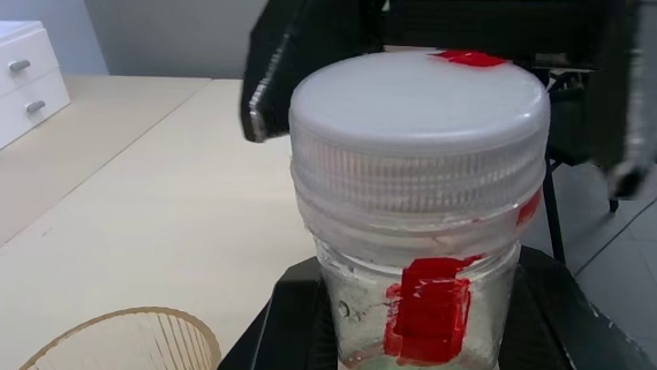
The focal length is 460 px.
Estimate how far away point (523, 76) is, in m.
0.065
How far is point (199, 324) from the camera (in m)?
0.174
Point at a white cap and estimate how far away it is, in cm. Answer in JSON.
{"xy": [409, 138], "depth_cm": 5.2}
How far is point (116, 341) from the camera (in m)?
0.175
